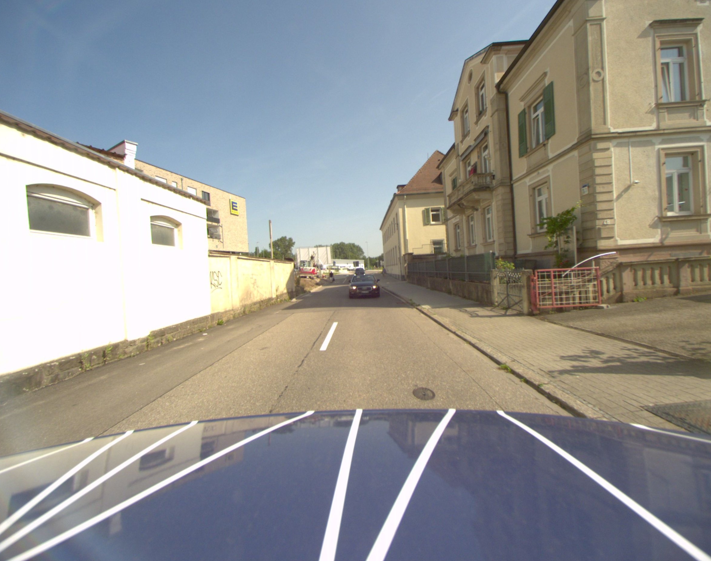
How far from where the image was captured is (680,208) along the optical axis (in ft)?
28.9

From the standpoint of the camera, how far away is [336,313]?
445 inches

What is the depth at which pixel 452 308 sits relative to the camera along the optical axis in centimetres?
1001

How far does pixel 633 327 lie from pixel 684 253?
6.18 meters

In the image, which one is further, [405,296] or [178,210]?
[405,296]

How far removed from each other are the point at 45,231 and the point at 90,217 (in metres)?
0.79

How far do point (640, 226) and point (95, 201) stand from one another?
14.6 metres

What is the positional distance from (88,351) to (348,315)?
705 cm

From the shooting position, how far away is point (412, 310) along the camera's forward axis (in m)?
10.8

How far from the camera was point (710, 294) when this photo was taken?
22.5 feet

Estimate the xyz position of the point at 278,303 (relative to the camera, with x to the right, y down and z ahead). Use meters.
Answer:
(-4.32, 1.30, 15.54)

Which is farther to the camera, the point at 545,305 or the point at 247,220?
the point at 247,220

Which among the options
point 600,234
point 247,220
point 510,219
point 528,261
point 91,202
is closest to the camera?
point 91,202

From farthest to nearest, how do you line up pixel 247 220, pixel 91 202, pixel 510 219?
1. pixel 247 220
2. pixel 510 219
3. pixel 91 202

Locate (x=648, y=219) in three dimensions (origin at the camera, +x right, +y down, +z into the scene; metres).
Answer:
(9.48, -1.97, 8.66)

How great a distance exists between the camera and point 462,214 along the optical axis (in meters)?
18.8

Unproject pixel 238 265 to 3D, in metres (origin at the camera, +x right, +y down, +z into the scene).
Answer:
(-4.67, -0.62, 11.03)

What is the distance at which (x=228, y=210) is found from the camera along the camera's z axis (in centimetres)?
5579

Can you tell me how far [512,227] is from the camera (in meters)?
13.5

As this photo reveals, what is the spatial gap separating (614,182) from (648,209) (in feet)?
4.59

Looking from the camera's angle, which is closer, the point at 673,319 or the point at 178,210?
the point at 673,319

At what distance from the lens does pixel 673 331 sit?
5.00 meters

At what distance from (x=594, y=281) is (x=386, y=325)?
5509 mm
